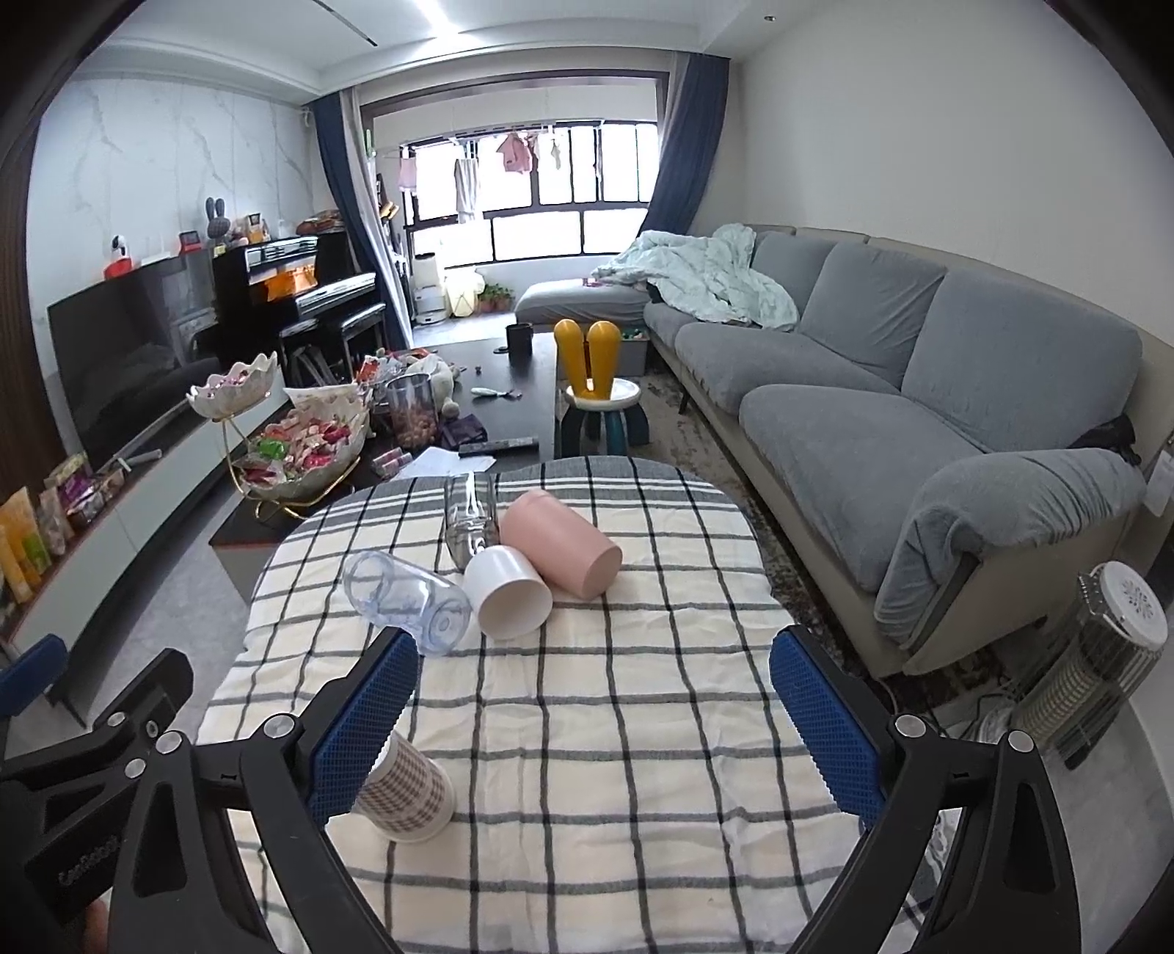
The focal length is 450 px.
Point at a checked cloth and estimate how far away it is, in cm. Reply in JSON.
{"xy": [642, 796], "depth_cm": 26.3}
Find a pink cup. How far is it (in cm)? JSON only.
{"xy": [564, 548], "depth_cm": 40.1}
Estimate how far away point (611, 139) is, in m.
3.446
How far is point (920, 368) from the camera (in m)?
1.072
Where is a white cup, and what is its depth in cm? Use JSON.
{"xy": [511, 601], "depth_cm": 36.6}
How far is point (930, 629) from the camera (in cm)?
50.2
